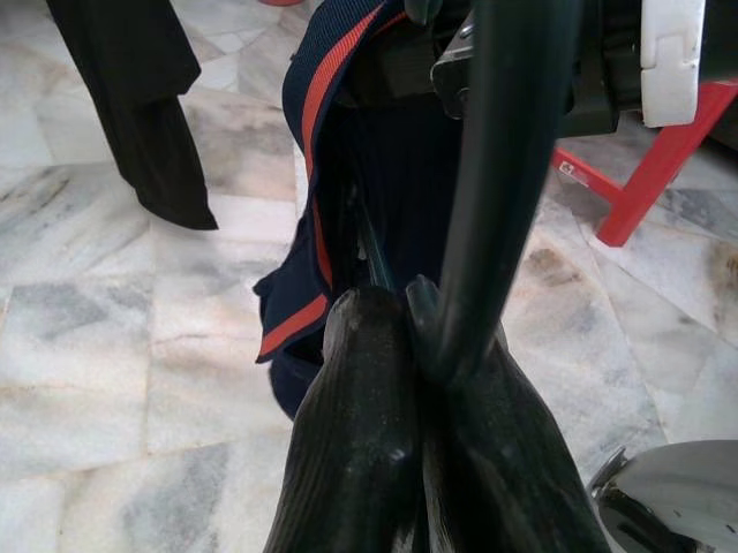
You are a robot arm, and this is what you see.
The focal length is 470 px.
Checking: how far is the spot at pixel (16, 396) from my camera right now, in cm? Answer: approx. 75.6 centimetres
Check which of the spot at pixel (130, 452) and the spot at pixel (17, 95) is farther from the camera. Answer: the spot at pixel (17, 95)
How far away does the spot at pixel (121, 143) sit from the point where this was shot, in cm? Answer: approx. 79.8 centimetres
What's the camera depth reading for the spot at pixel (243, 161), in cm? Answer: approx. 104.4 centimetres
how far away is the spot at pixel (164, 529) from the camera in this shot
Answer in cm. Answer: approx. 68.0 centimetres
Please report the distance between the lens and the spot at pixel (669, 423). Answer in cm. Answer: approx. 83.8 centimetres
